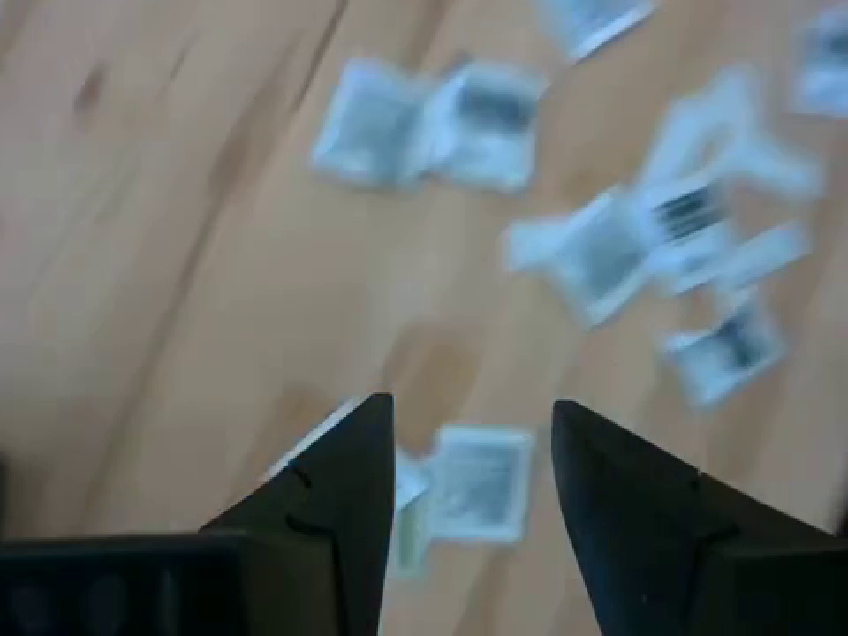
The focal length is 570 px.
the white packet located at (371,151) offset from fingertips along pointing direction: 18.7 centimetres
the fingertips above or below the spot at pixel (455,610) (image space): above
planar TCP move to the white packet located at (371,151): 3.8 centimetres left, 3.9 centimetres up
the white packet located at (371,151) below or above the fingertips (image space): above
